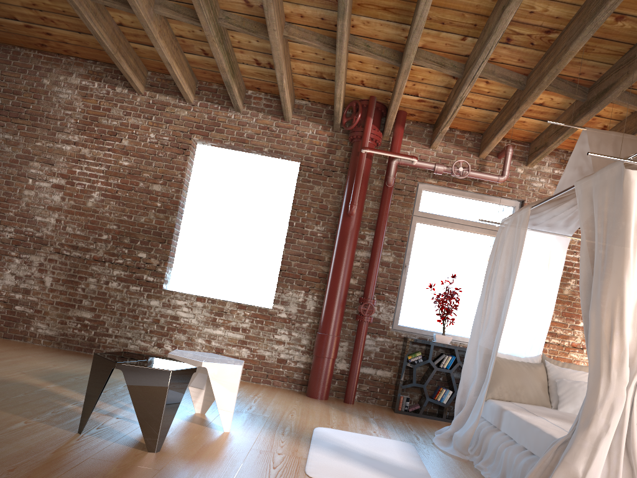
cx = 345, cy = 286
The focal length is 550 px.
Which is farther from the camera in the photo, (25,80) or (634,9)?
(25,80)

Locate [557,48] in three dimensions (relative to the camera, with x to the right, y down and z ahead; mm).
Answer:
(1676, -1894, 4363)

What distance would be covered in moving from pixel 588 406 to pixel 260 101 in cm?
507

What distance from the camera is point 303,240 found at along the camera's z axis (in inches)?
254

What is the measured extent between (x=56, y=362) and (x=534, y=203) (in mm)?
4745

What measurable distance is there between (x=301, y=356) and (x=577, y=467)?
3.91 m

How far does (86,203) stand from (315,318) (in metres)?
2.99

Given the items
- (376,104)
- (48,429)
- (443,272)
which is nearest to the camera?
(48,429)

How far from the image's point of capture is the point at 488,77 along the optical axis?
197 inches

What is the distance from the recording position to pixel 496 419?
14.5ft

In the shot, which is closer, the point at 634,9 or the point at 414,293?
the point at 634,9

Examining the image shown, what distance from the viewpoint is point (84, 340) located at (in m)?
6.32

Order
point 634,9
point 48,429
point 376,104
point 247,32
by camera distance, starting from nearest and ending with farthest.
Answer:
point 48,429 → point 634,9 → point 247,32 → point 376,104

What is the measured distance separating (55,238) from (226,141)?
228 centimetres

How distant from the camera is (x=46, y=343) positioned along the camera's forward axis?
631 centimetres

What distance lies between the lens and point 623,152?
12.4 ft

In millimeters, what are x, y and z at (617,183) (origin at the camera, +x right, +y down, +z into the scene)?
(1510, -574, 3056)

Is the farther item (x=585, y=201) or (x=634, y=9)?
(x=634, y=9)

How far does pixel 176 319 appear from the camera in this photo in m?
6.36

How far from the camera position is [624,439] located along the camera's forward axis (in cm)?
290

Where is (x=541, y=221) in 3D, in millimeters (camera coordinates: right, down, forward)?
(1797, -600, 5047)

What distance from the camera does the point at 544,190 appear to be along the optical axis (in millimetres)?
6536

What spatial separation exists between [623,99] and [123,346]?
5.78 m
